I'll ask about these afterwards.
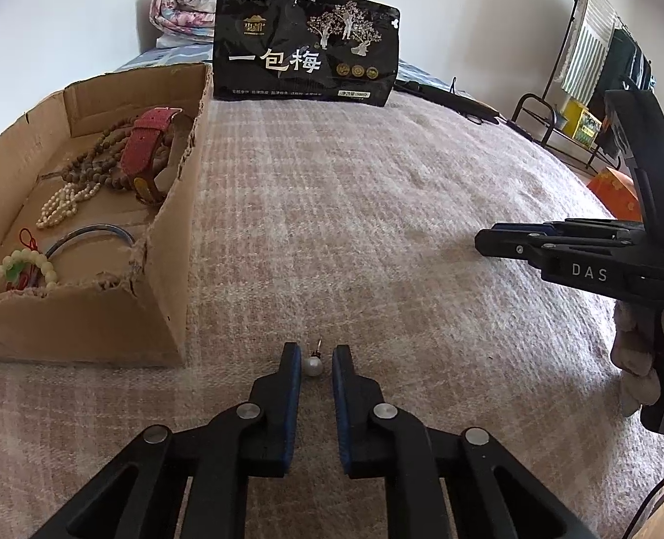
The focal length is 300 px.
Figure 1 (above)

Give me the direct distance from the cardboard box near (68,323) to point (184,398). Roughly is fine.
Approx. 6 cm
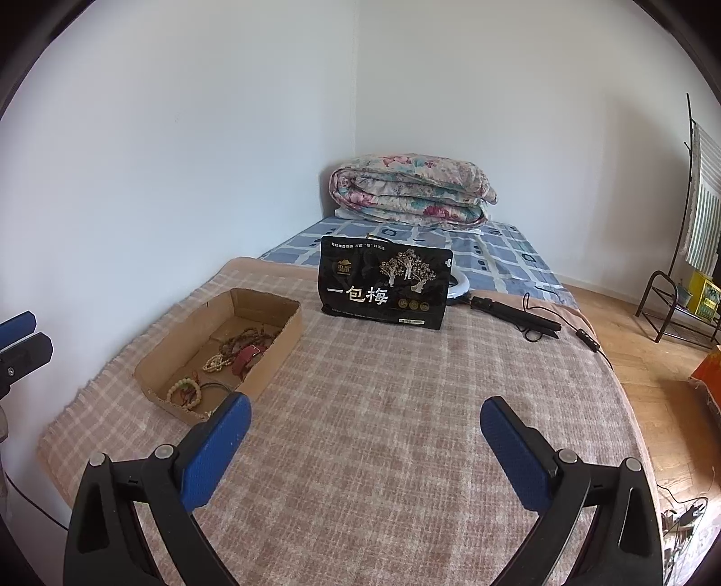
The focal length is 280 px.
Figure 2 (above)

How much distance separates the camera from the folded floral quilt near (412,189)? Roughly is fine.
Approx. 112 cm
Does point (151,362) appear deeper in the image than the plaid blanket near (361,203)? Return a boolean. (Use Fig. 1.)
False
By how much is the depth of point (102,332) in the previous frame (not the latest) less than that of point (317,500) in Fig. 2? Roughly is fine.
17 cm
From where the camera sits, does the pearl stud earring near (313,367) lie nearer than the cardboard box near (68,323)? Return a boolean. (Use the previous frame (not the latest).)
False
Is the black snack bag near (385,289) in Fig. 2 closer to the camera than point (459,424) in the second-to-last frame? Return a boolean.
False
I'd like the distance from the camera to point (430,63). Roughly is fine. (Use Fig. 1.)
Approx. 146 cm
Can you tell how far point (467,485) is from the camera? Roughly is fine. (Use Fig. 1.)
Approx. 5 cm
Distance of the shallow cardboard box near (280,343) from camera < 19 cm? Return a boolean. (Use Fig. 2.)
False
